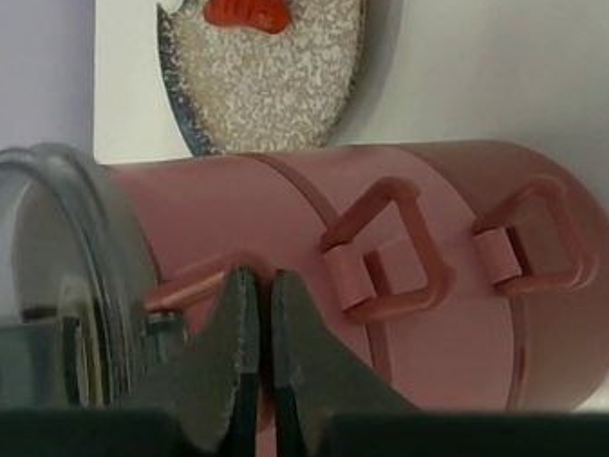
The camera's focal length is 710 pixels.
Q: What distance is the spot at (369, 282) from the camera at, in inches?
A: 8.0 inches
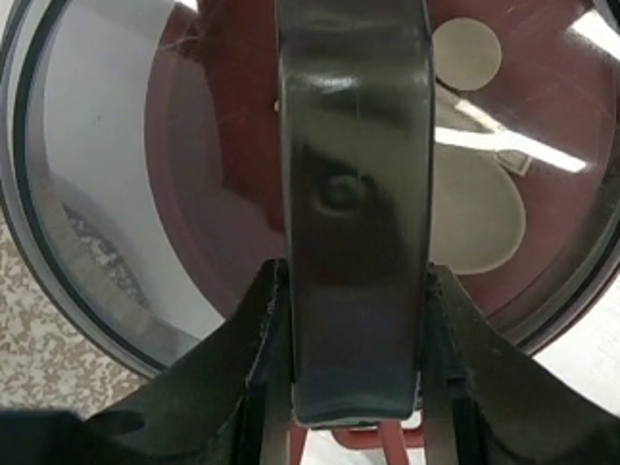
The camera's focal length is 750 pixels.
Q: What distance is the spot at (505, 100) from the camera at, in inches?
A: 6.3 inches
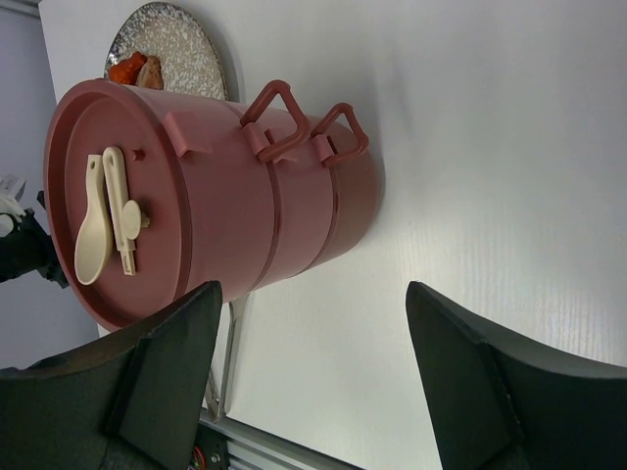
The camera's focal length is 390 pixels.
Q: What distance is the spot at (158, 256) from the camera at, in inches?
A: 8.1 inches
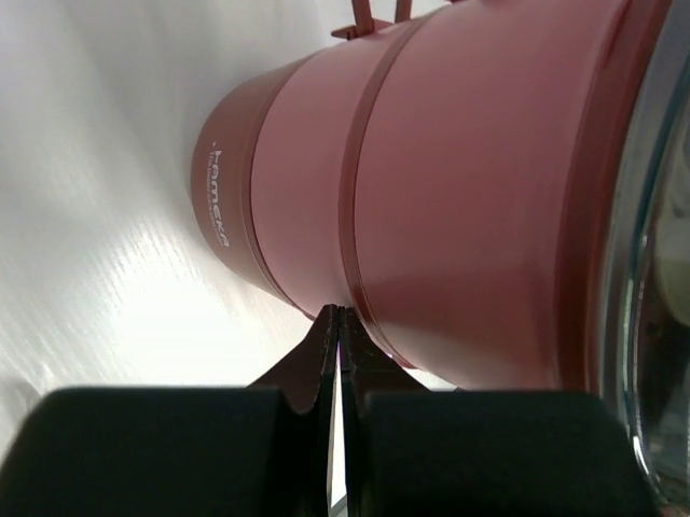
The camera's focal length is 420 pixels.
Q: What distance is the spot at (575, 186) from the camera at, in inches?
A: 2.7 inches
